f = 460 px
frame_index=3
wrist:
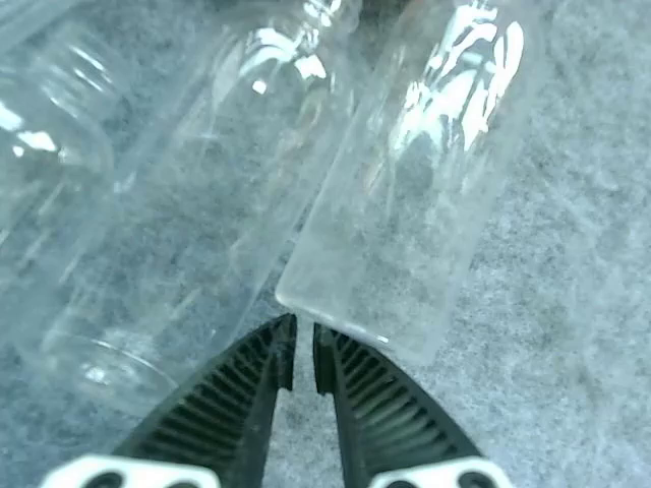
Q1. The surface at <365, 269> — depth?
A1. around 13.4 centimeters

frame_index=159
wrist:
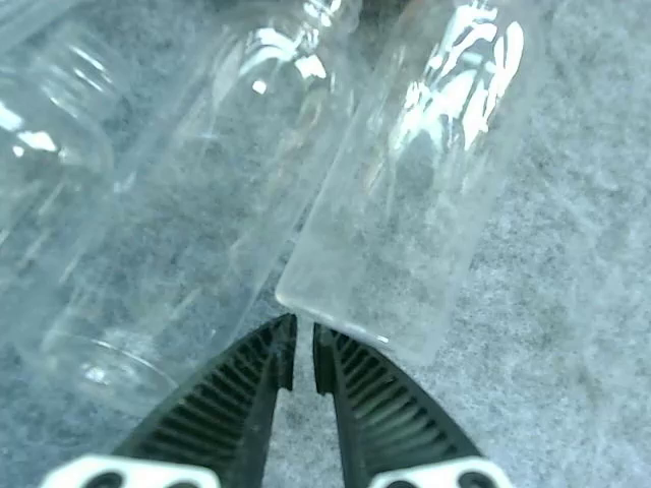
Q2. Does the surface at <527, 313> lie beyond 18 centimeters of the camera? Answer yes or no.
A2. no

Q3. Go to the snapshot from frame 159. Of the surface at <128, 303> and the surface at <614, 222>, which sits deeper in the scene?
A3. the surface at <614, 222>

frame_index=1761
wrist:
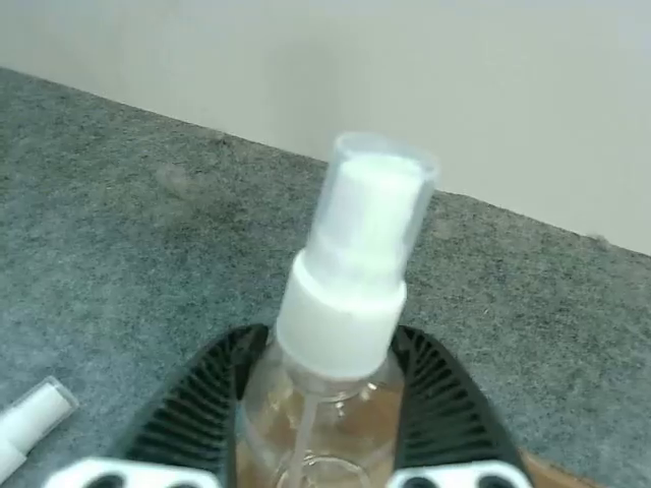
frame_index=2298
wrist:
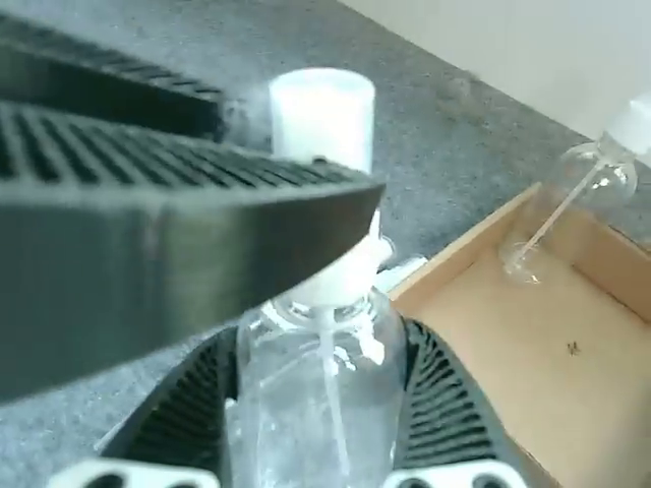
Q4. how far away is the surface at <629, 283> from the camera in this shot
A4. around 28.5 centimeters

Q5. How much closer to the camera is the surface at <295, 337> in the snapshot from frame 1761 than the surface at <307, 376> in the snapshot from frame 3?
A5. 4.2 centimeters

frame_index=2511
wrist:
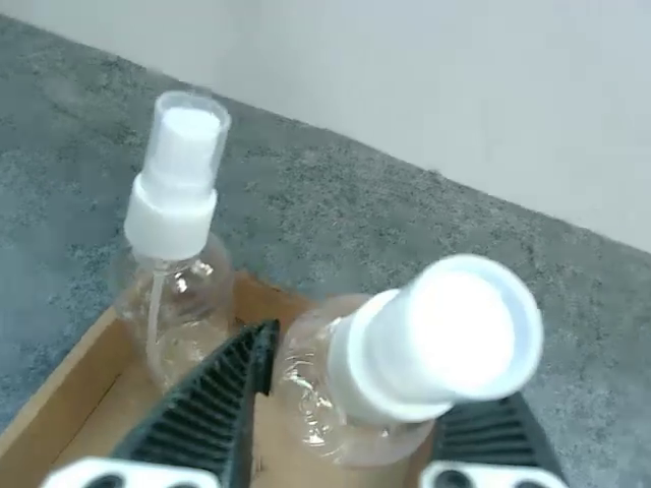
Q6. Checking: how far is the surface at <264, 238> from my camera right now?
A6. around 26.7 centimeters

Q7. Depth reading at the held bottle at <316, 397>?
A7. around 9.7 centimeters

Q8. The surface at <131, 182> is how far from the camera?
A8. around 27.1 centimeters

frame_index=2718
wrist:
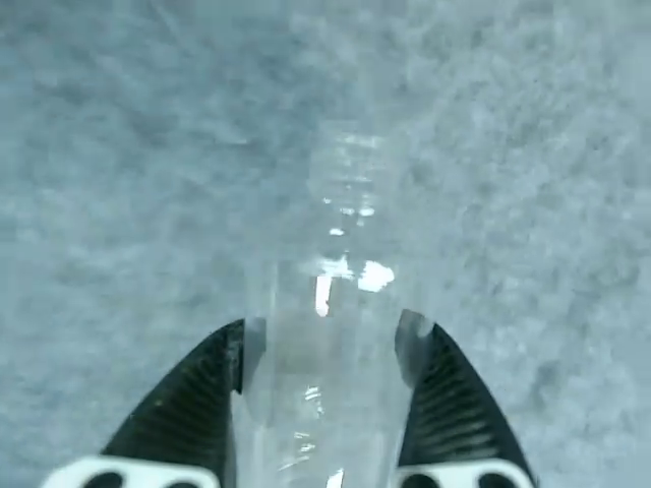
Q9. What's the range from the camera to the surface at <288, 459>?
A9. around 16.1 centimeters

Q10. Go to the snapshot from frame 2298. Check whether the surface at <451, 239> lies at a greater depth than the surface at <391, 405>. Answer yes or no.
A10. yes

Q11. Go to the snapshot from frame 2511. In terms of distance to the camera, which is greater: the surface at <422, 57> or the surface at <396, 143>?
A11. the surface at <396, 143>

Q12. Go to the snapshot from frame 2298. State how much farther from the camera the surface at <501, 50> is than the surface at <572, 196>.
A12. around 17.4 centimeters

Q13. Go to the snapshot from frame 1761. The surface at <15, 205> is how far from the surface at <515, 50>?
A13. around 27.1 centimeters

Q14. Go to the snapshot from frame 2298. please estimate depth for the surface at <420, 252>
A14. around 31.8 centimeters

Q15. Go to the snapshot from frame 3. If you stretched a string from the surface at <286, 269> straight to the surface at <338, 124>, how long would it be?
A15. around 4.6 centimeters

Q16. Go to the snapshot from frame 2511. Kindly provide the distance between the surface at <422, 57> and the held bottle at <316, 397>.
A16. around 22.4 centimeters

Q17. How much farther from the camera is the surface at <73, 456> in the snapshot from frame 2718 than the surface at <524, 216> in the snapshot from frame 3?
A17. 2.9 centimeters

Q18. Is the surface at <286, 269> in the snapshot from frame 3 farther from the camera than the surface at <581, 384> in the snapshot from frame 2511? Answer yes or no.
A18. no

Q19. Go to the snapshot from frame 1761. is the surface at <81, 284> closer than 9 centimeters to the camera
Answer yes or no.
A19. no

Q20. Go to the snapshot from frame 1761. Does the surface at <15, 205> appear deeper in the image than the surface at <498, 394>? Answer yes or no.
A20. yes

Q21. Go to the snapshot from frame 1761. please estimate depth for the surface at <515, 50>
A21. around 20.8 centimeters

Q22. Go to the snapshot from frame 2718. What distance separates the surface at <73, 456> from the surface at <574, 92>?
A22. around 21.3 centimeters

